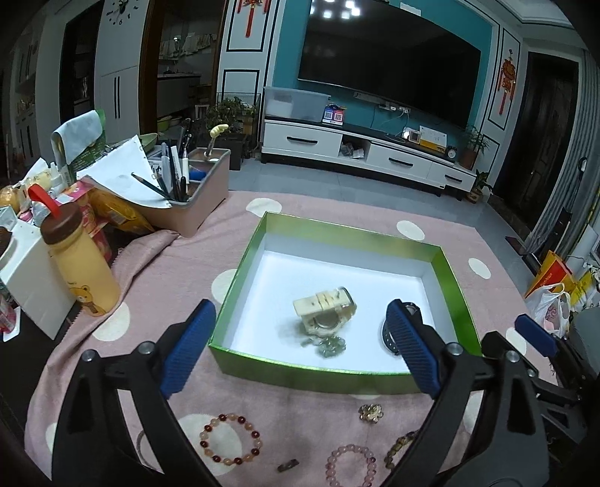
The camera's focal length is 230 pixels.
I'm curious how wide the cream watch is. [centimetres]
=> about 6.3 cm
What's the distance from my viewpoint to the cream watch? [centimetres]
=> about 22.3 cm
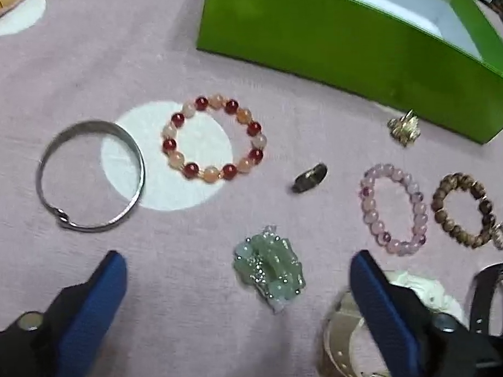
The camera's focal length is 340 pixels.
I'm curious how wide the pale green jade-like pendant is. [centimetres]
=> about 2.9 cm
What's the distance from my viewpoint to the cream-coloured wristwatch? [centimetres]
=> about 12.4 cm
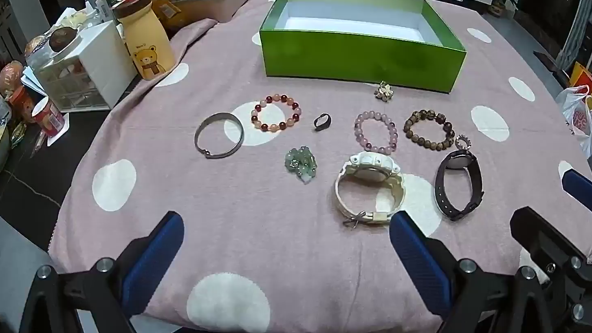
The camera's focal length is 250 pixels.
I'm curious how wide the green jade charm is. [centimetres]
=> about 3.6 cm
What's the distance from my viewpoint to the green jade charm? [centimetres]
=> about 24.1 cm
